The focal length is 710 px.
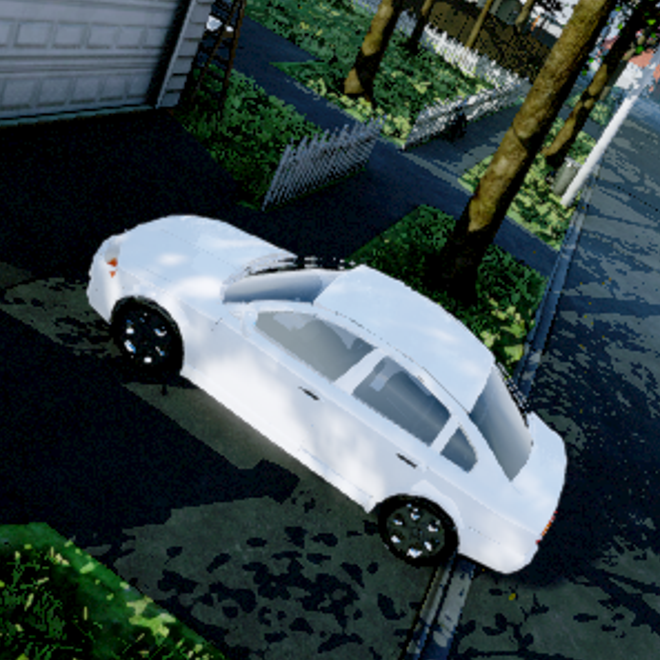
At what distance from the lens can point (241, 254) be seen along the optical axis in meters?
6.65

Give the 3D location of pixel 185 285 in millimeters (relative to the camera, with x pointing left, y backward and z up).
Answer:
(1139, -6024, 386)

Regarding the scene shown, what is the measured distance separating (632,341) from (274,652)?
31.9ft

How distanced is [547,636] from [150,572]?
10.8 ft

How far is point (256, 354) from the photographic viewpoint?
19.1 ft

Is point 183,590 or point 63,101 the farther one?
point 63,101

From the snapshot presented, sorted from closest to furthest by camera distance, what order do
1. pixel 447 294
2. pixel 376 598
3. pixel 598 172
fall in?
pixel 376 598
pixel 447 294
pixel 598 172

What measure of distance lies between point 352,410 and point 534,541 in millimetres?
1762

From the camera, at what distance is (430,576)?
5995 millimetres

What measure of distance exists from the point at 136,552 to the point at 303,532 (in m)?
1.30

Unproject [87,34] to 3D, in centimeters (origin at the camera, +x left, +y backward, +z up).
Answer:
(260, -800, 326)

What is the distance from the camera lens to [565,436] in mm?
8697

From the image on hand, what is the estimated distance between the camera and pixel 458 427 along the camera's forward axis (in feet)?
19.9

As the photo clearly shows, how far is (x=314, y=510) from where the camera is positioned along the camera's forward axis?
599 cm

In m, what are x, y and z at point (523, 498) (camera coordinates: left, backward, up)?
(-1.56, -5.58, -1.33)

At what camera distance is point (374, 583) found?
5.68 meters

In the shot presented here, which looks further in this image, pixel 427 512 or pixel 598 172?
pixel 598 172

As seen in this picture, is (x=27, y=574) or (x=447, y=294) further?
(x=447, y=294)

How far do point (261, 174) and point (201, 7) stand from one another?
2.44 meters

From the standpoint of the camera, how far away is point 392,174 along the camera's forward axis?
45.3 ft

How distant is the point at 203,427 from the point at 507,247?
8898 millimetres

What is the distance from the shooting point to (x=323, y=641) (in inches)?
201

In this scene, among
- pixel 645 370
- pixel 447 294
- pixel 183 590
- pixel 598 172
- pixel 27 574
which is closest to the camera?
pixel 27 574
